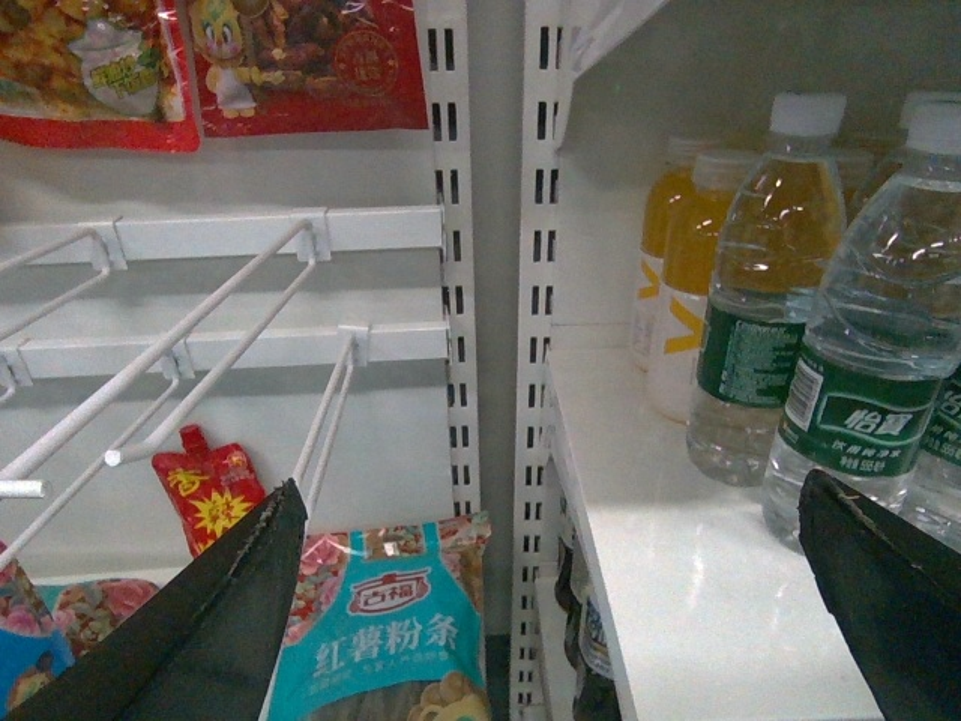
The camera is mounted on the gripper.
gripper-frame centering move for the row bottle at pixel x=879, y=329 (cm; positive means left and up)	[-15.7, -4.7]
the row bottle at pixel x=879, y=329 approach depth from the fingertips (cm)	15.9
